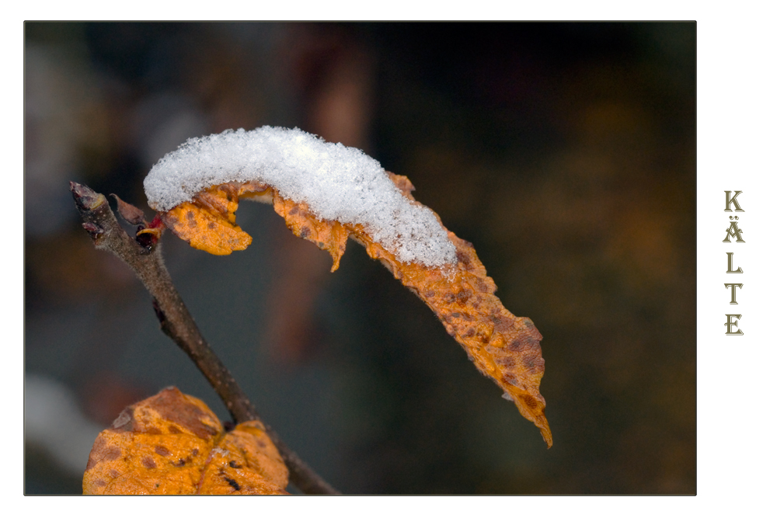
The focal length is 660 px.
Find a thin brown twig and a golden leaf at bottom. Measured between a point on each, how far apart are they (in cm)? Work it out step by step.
Thin brown twig: at (182, 324), depth ~ 8.6 cm
Golden leaf at bottom: at (182, 453), depth ~ 8.6 cm
Offset in the image plane ~ 1.7 cm
Depth offset = 8.6 - 8.6 = 0.0 cm
Distance = sqrt(offset in the image plane**2 + depth offset**2) = sqrt(1.7**2 + 0.0**2) = 1.7 cm
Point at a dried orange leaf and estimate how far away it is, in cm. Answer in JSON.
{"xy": [430, 283], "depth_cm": 7.7}
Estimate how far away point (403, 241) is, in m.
0.08
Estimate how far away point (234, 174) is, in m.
0.08
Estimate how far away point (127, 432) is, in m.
0.09
